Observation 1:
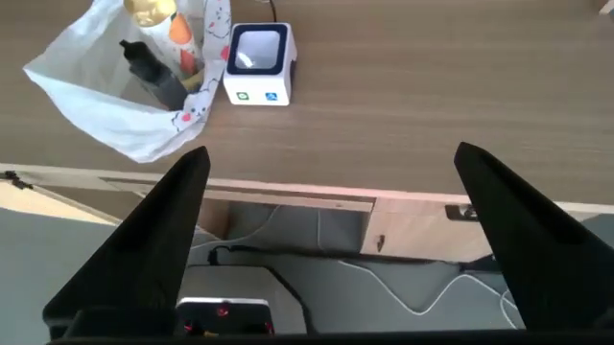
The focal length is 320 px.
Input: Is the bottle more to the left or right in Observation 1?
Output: left
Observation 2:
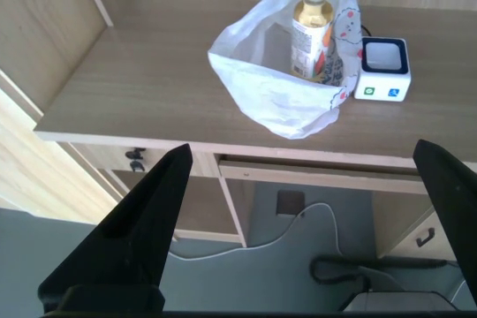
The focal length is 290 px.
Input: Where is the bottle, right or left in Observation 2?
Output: right
